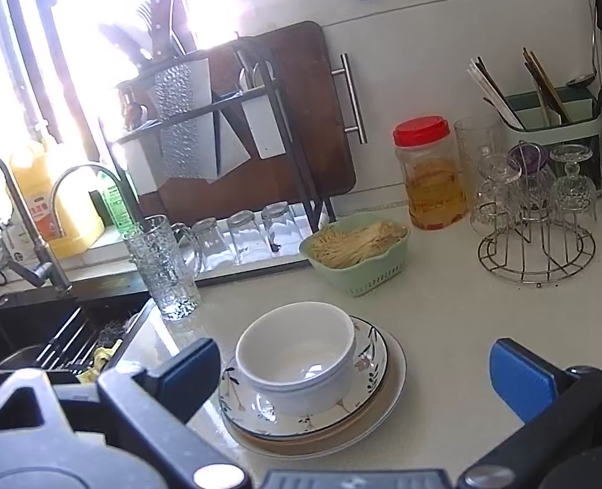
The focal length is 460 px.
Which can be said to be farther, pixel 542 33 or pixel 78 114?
pixel 78 114

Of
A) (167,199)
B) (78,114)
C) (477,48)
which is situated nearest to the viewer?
(477,48)

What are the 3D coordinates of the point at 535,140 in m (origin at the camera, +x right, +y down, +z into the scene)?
(0.349, -0.157, 0.616)

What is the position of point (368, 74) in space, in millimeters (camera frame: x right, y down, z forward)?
(110, -286, 731)

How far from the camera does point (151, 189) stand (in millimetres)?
728

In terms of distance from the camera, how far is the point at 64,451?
0.058 meters

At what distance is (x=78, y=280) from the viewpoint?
40.26 inches

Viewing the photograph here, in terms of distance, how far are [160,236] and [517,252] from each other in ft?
1.723

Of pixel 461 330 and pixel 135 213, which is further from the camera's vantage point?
pixel 135 213

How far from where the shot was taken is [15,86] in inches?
39.40

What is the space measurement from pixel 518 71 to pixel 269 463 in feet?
2.262

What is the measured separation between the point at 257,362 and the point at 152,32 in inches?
18.88

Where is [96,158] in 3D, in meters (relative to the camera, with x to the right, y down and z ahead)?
(-0.513, -0.207, 1.055)

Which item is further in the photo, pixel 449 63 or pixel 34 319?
pixel 34 319

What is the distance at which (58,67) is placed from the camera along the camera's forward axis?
0.955m

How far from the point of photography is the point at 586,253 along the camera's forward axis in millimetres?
533

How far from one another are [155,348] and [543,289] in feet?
1.824

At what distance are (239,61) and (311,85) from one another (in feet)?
0.427

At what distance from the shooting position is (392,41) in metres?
0.696

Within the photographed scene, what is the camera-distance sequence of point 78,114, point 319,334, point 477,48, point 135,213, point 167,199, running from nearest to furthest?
point 319,334, point 477,48, point 135,213, point 167,199, point 78,114

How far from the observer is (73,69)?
37.64 inches

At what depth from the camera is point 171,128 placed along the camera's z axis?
2.206 feet

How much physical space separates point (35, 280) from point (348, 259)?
0.718m
